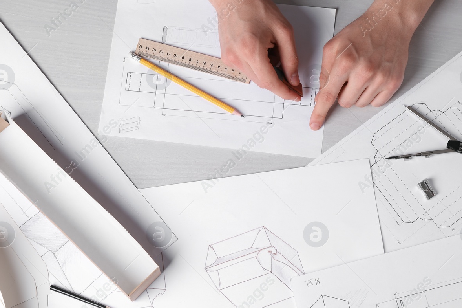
would the yellow pencil at (x=186, y=85) be more than 2 centimetres across
True or false?
Answer:
false
So which is larger, the white paper sheet at (x=190, y=110) or else the wooden ruler at (x=187, y=59)?
Answer:
the white paper sheet
Ignore everything else; how wide is the wooden ruler at (x=187, y=59)? Use centimetres. No need to be exact. Spell it out.
Answer:
two centimetres
How long is the yellow pencil at (x=186, y=85) please? Use centimetres. No need to be exact. Spell it out.
Answer:
seventeen centimetres
Estimate how far from the lens the white paper sheet at (x=190, y=110) is. Use centimetres. No need to be exact. Spell it out.
Answer:
sixty-four centimetres
How far apart, point to point, are the yellow pencil at (x=186, y=85) and the white paper sheet at (x=190, y=110)? Use centimetres. No need to be exact. Spell it out.
Answer:
three centimetres
